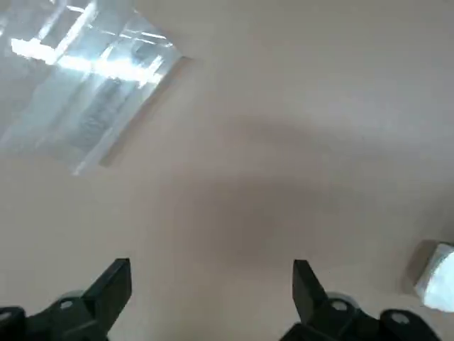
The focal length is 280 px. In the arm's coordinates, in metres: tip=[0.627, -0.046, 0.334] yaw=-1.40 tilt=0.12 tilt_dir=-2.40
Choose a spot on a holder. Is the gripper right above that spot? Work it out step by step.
Holder: at (85, 85)
Spot straight below the gripper: (213, 159)
Gap right in the picture ~ -0.195 m
Gap up in the picture ~ 0.123 m
Picture right, in the arm's axes = (cos(yaw), sin(yaw)) = (cos(-1.40), sin(-1.40)) = (0.170, -0.985)
Picture up, in the arm's axes = (-sin(yaw), cos(yaw)) = (0.985, 0.170)
Move = gap right * picture right + gap up * picture up = -0.195 * (0.170, -0.985) + 0.123 * (0.985, 0.170) = (0.088, 0.213) m
Target = tip + move = (0.627, -0.046) + (0.088, 0.213) = (0.715, 0.167) m
Distance to move = sqrt(0.088**2 + 0.213**2) = 0.230 m
Lined up (within 0.02 m)? 0.230 >= 0.02, so no
